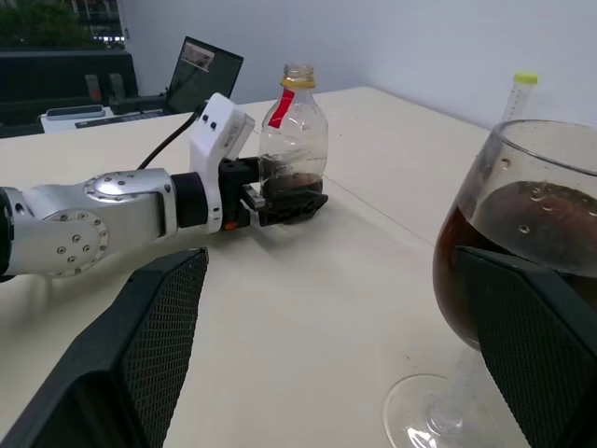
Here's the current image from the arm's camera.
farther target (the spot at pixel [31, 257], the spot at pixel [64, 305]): the spot at pixel [64, 305]
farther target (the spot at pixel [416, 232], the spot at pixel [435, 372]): the spot at pixel [416, 232]
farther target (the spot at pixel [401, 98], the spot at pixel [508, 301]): the spot at pixel [401, 98]
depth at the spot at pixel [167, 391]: 0.073 metres
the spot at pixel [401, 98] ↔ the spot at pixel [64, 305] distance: 0.760 metres
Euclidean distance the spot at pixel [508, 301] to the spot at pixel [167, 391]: 0.073 metres
